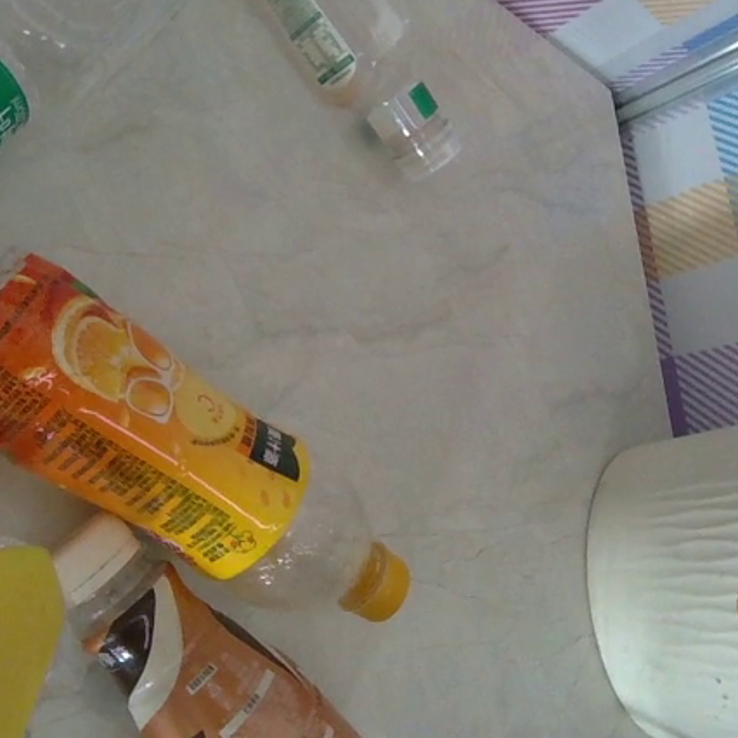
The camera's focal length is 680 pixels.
remaining stroke from the gripper tips to the crushed orange-labelled bottle at (110,428):
10.8 centimeters
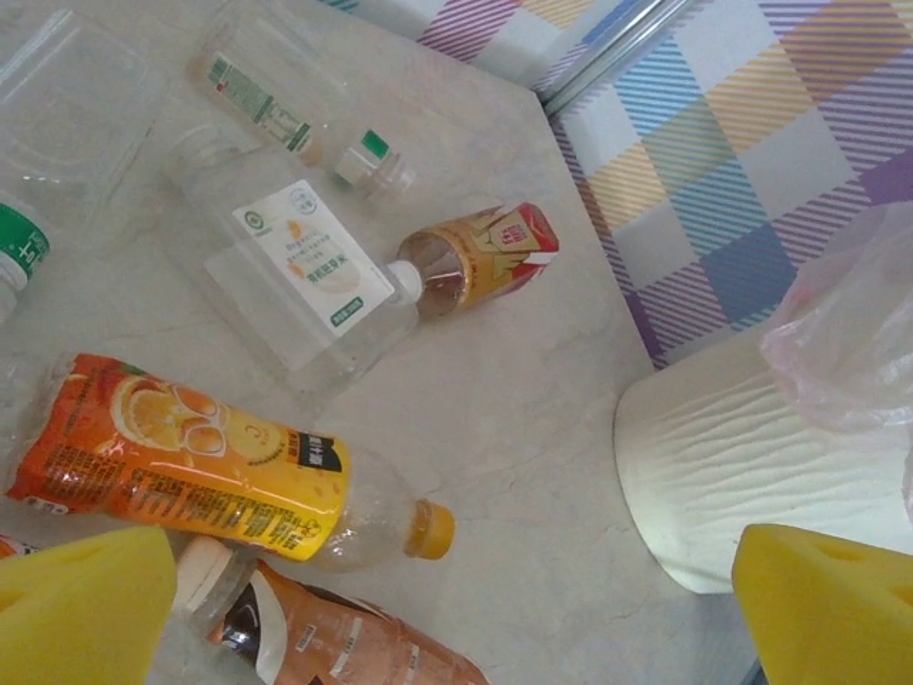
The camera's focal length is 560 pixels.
remaining stroke from the gripper tips to the white label at (293,264):
22.5 centimeters
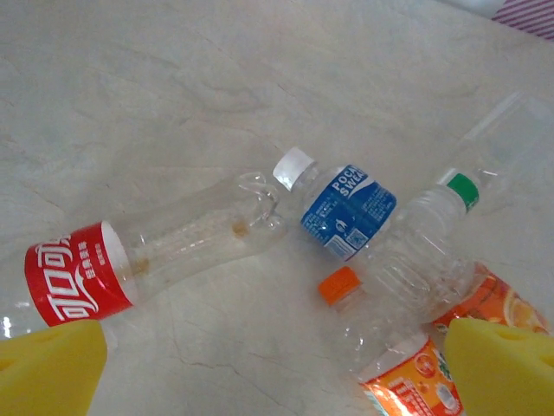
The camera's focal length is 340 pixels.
remaining stroke from the gripper tips to the orange-cap bottle at (407,377):
7.5 centimeters
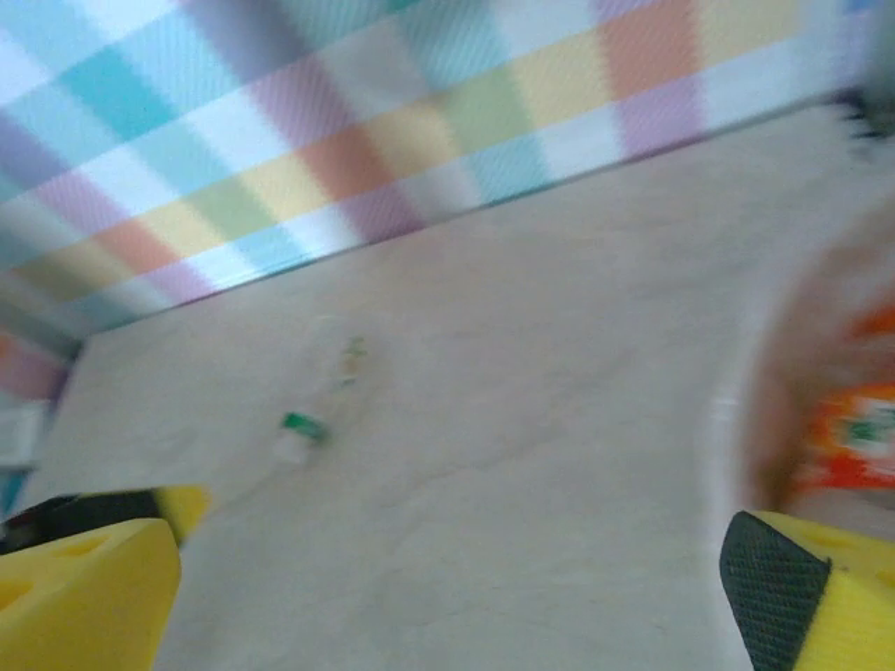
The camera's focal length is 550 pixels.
remaining stroke from the gripper tips to the bin at (741,420):
6.7 centimeters
